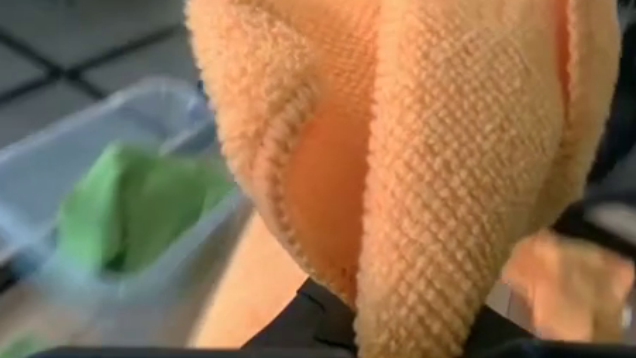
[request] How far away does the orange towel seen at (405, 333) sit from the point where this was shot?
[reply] 6.4 centimeters.
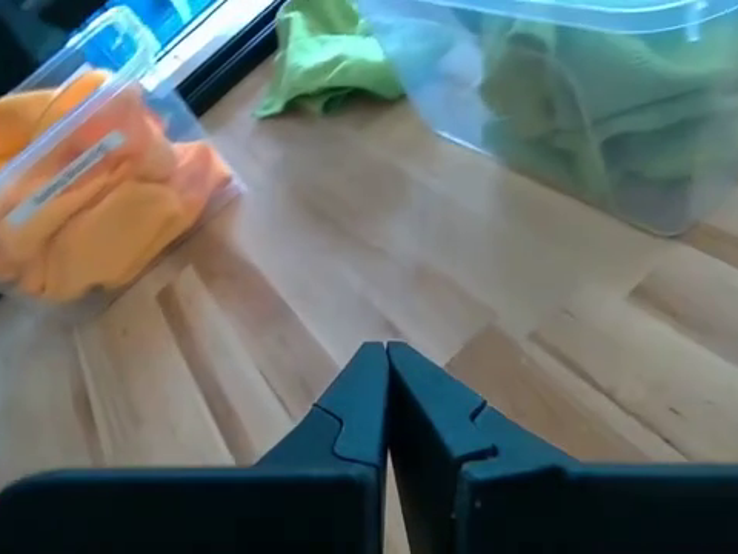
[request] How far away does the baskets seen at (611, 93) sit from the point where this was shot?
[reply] 22.3 centimeters.
